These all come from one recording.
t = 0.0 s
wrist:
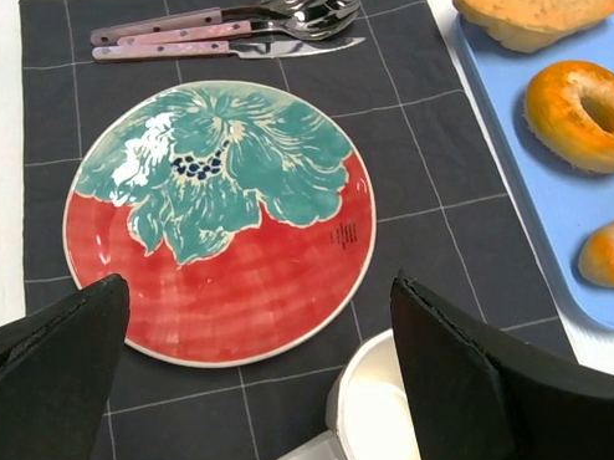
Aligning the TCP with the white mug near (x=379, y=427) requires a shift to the right.
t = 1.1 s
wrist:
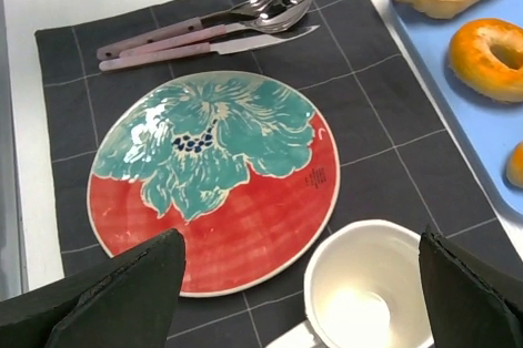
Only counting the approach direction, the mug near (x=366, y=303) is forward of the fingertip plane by 6.3 cm.
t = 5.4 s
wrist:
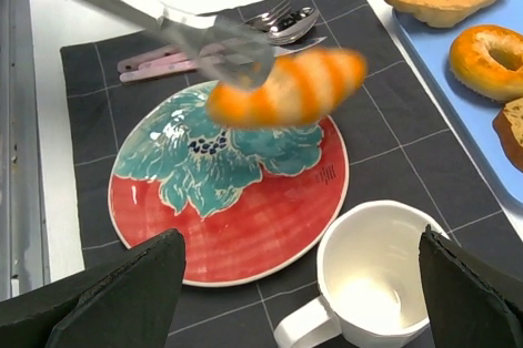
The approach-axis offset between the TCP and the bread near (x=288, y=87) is 18.8 cm.
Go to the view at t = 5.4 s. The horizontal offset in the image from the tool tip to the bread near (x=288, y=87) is 1.9 cm left.
